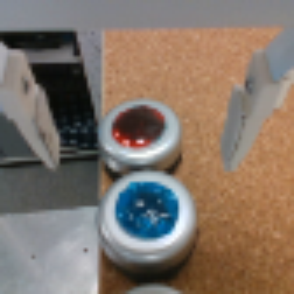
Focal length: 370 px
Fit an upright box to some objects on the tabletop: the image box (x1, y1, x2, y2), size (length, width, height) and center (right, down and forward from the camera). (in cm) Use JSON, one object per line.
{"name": "silver jar with blue lid", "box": [98, 172, 196, 276], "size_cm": [6.6, 6.5, 4.5], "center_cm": [0.2, 5.5, 25.7]}
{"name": "silver jar with blue lid", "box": [98, 98, 182, 175], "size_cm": [6.5, 6.0, 4.4], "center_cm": [-0.6, -0.3, 30.4]}

